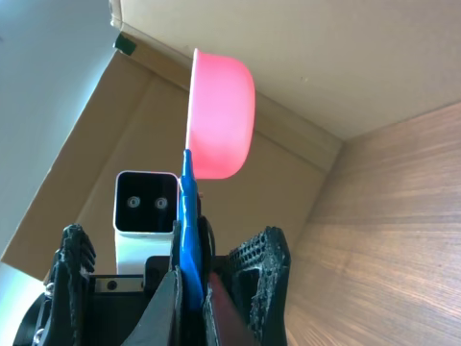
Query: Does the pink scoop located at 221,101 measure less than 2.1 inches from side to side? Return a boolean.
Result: True
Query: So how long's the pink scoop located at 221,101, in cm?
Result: Approx. 5.7 centimeters.
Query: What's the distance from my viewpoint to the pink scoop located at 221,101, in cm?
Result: Approx. 14.4 centimeters.
